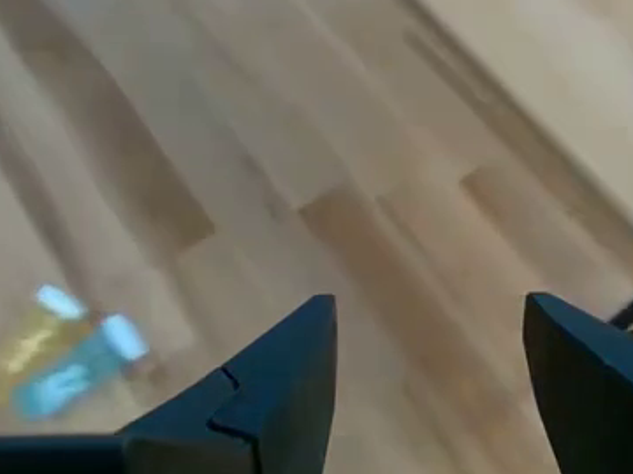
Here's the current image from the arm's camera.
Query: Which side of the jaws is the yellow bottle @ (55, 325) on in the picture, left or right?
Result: Left
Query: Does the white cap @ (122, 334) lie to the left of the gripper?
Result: Yes
